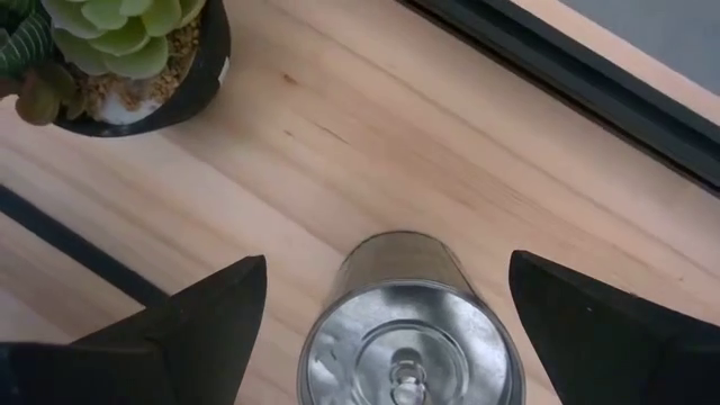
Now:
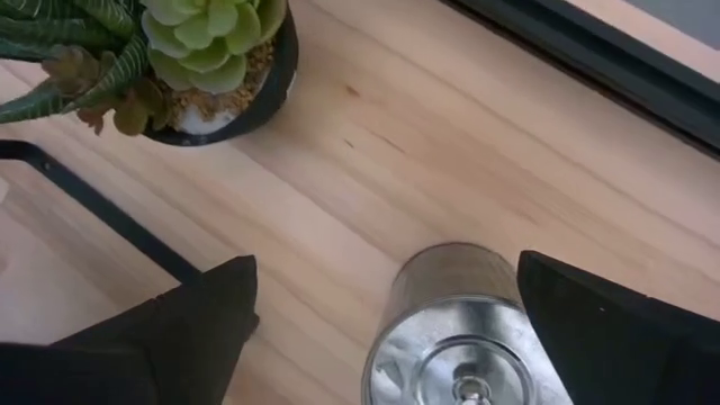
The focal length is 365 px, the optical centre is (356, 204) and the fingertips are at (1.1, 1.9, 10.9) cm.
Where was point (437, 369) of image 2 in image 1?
[375, 353]
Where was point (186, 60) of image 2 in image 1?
[97, 41]
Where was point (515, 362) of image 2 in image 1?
[452, 348]
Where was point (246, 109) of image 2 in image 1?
[172, 96]
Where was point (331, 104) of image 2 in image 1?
[268, 93]
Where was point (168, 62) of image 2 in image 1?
[78, 44]
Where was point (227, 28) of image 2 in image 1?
[142, 7]
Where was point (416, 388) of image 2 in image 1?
[353, 373]
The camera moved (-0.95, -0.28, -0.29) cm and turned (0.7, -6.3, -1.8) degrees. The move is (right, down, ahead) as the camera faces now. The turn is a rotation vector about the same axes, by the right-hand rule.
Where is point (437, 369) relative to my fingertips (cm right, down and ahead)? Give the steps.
In image 1: (375, 353)
Lens distortion: small
With the camera's turn undone = (375, 353) rotated by (-0.7, 6.3, 1.8) degrees = (411, 361)
Disparity in x = 411 - 437 = -26 px
Pixels from centre = 411 - 356 = 55 px
Depth = (focal length * move right - pixels from centre * move ahead) / disparity = (365 * (-0.95) - 55 * (-0.29)) / (-26) = (-346.75 - (-15.95)) / (-26) = -330.8 / (-26) = 12.7 cm
Right of the camera = (x - centre x) * depth / focal length = (437 - 356) * 12.7 / 365 = 2.8 cm
Down from the camera = (y - centre y) * depth / focal length = (369 - 204) * 12.7 / 365 = 5.7 cm
Offset = (right, down, depth) - fingertips = (2.8, 5.7, 12.7) - (1.1, 1.9, 10.9) = (1.7, 3.8, 1.8) cm
Is that point where the fingertips would close? no
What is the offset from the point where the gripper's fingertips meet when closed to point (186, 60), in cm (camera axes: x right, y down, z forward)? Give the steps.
In image 1: (97, 41)
Lens distortion: small
With the camera's turn undone = (97, 41) rotated by (-0.7, 6.3, 1.8) degrees = (159, 50)
Disparity in x = 159 - 186 = -27 px
Pixels from centre = 159 - 356 = -197 px
Depth = (focal length * move right - pixels from centre * move ahead) / disparity = (365 * (-0.95) - (-197) * (-0.29)) / (-27) = (-346.75 - 57.13) / (-27) = -403.88 / (-27) = 15.0 cm
Right of the camera = (x - centre x) * depth / focal length = (186 - 356) * 15.0 / 365 = -7.0 cm
Down from the camera = (y - centre y) * depth / focal length = (60 - 204) * 15.0 / 365 = -5.9 cm
Offset = (right, down, depth) - fingertips = (-7.0, -5.9, 15.0) - (1.1, 1.9, 10.9) = (-8.1, -7.8, 4.1) cm
Is that point where the fingertips would close? no
